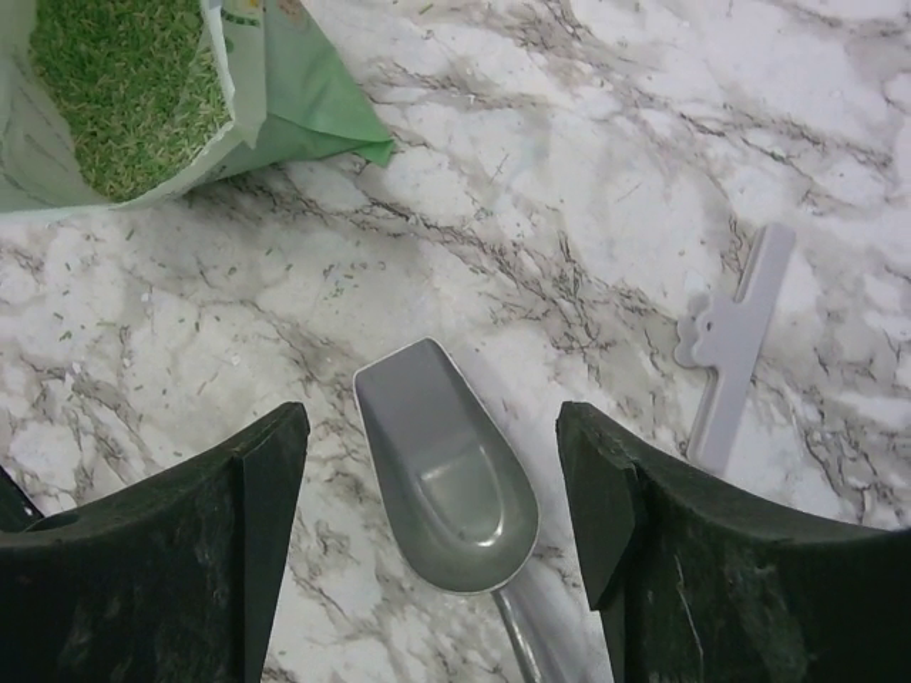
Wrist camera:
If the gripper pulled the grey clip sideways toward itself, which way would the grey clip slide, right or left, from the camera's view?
left
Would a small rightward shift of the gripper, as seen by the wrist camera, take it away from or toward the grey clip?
toward
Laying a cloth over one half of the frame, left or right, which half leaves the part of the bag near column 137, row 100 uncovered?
right
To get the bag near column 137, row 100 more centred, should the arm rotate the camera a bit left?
yes
